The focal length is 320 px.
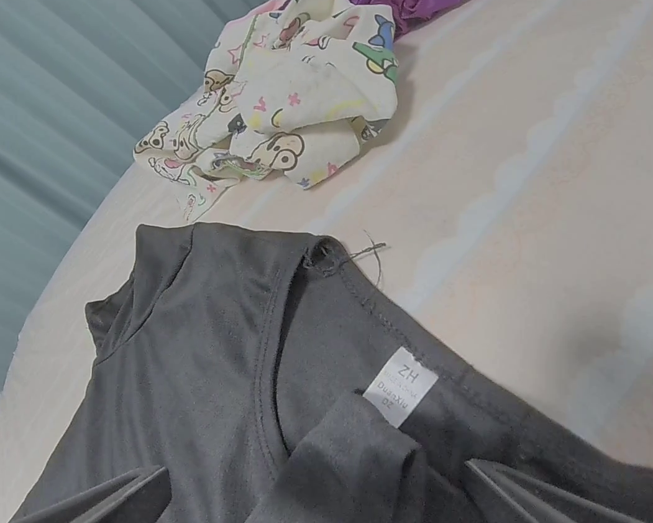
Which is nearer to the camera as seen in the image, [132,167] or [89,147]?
[132,167]

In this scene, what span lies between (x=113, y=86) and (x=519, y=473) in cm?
160.2

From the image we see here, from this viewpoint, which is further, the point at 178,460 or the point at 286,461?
the point at 178,460

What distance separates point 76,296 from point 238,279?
52.9cm

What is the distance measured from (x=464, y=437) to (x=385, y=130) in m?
0.185

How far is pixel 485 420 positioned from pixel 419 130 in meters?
0.164

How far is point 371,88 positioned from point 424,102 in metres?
0.046

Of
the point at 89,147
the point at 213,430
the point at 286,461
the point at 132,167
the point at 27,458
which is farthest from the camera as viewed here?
the point at 89,147

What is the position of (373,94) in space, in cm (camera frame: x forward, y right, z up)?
(17.9, 2.8, 9.7)

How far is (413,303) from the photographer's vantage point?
13.0cm

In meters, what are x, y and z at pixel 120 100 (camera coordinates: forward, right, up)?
(1.146, -0.842, 0.703)

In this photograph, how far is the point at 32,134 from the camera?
1.012 metres

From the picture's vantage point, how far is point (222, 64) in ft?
1.043

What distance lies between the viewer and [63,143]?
1.099 m

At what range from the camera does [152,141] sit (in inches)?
11.56

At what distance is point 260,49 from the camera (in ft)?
0.852

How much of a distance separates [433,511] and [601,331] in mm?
78

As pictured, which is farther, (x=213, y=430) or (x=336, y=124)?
(x=336, y=124)

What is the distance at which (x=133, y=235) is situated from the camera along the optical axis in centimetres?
44.2

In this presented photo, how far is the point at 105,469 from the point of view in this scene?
174mm

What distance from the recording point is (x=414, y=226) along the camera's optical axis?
0.152m

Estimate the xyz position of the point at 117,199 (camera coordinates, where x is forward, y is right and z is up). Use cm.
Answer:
(76.1, -55.1, 17.9)

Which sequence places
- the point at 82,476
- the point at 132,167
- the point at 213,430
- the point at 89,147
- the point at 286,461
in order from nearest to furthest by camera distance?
the point at 286,461, the point at 213,430, the point at 82,476, the point at 132,167, the point at 89,147
